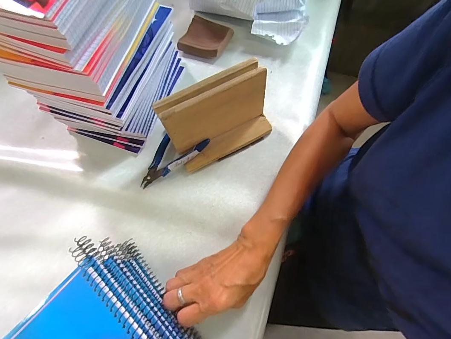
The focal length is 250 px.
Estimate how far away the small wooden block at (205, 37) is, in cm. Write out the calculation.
Edges: (184, 33), (225, 48)
Real size ~ 8.6 cm
Apparent size = sqrt((225 - 184)**2 + (48 - 33)**2) = 44 px
Distance = focal length * real size / apparent size = 250 * 8.6 / 44 = 48.9 cm
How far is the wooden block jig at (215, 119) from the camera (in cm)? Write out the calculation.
Edges: (161, 123), (267, 70)
Real size ~ 17.7 cm
Apparent size = sqrt((267 - 161)**2 + (123 - 70)**2) = 119 px
Distance = focal length * real size / apparent size = 250 * 17.7 / 119 = 37.2 cm
